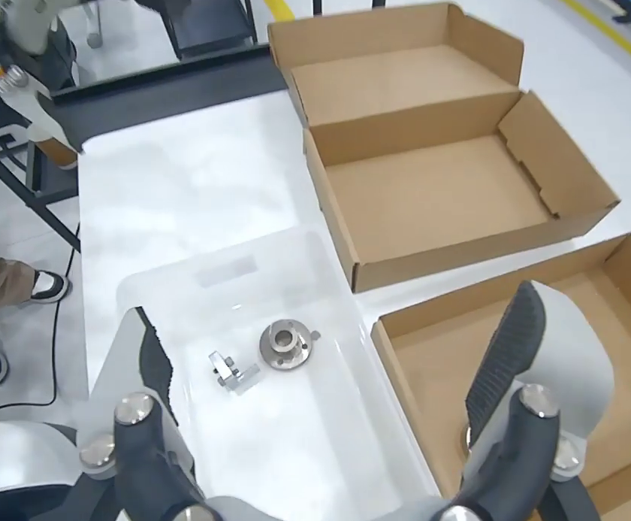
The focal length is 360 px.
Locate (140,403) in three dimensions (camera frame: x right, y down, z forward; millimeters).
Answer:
(-39, 32, 82)

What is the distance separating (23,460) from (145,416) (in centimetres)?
71.6

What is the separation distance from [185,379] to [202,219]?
0.194 meters

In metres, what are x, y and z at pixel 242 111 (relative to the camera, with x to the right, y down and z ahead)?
(-0.116, -0.225, 0.565)

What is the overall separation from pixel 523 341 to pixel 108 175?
1.830 ft

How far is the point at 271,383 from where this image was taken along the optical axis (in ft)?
1.214

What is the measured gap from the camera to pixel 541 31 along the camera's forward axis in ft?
5.598

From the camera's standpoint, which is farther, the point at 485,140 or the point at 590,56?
the point at 590,56

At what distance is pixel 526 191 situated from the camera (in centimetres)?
47.2

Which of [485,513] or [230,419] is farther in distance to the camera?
[230,419]

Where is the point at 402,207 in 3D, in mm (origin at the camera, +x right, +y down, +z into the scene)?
(108, -66, 464)

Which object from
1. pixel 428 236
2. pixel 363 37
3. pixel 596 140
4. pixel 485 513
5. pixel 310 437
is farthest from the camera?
pixel 596 140

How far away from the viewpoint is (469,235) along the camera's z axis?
44.1 cm

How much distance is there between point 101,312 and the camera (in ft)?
1.330

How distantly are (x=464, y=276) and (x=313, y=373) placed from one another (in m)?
0.211

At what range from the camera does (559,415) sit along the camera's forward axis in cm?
6.9

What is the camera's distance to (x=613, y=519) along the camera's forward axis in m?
0.242

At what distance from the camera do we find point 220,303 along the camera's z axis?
1.328 ft

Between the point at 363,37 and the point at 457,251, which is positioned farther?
the point at 363,37

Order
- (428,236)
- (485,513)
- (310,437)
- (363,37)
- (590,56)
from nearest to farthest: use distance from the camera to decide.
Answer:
1. (485,513)
2. (310,437)
3. (428,236)
4. (363,37)
5. (590,56)

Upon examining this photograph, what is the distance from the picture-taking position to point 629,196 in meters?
1.179

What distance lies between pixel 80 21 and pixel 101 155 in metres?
1.881

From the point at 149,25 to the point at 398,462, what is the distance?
7.322 feet
